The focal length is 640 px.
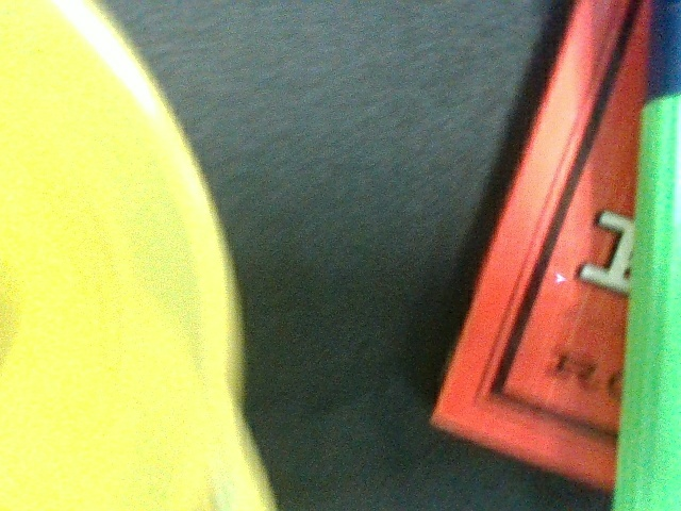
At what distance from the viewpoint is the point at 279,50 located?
11.0cm

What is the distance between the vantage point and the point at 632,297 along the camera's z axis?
3.68 inches

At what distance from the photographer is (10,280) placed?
10.9cm

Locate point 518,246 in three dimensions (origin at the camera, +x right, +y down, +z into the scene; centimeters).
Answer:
(2.8, -0.2, 10.2)

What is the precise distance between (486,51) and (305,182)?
37 millimetres

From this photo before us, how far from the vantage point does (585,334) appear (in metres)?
0.101

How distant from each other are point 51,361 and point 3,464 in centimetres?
1.9

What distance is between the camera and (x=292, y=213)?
0.111 metres

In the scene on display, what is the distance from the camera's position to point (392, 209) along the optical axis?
0.363 ft

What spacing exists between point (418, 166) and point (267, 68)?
0.031m

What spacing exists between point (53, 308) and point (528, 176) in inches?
3.16

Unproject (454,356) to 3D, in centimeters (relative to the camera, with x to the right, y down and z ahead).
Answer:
(1.8, 1.6, 10.4)

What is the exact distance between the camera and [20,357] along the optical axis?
109mm

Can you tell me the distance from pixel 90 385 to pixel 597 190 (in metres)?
0.087

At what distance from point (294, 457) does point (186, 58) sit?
0.233ft

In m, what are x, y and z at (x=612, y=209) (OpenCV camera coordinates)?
(0.042, -0.007, 0.100)

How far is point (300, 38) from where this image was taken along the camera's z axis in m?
0.110

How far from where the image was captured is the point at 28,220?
10.8 centimetres
